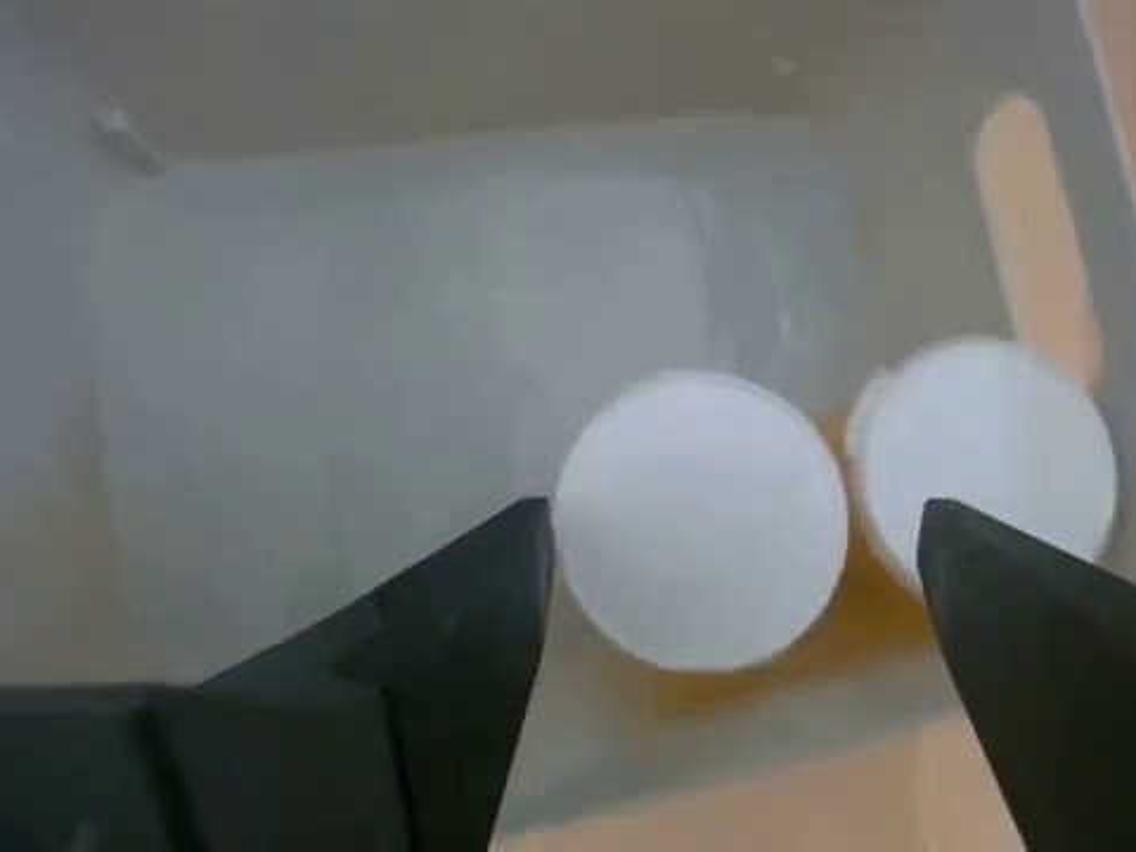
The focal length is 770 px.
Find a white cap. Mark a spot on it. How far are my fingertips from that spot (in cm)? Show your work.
Where the fingertips would meet: at (725, 557), depth ≈ 10.9 cm
White cap: at (701, 498), depth ≈ 12.1 cm
Forward = object depth − fingertip depth = 12.1 − 10.9 = 1.2 cm
Right of the fingertips ≈ -0.3 cm
Down from the fingertips ≈ -0.7 cm
Total distance = √(forward² + right² + down²) = √(1.2² + (-0.3)² + (-0.7)²) = 1.4 cm
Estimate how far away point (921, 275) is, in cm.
19.2
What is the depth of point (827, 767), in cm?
18.0
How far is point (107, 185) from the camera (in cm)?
16.9
